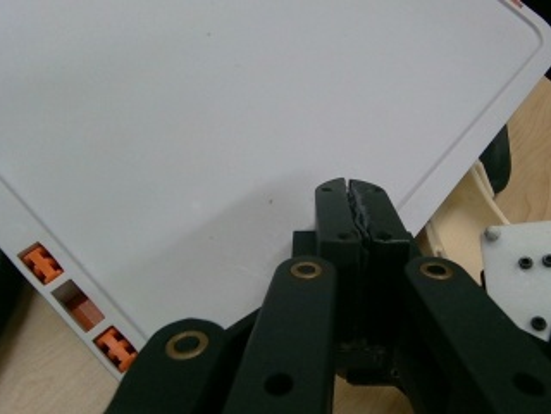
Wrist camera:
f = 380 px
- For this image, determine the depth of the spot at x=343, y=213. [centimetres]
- 8.7 centimetres
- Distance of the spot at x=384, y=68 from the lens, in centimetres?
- 14.5 centimetres
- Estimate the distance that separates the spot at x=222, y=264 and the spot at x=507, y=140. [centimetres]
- 36.7 centimetres
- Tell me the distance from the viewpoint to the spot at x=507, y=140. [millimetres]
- 358 millimetres
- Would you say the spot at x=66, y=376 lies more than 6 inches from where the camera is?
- Yes
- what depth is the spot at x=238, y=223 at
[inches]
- 4.3 inches
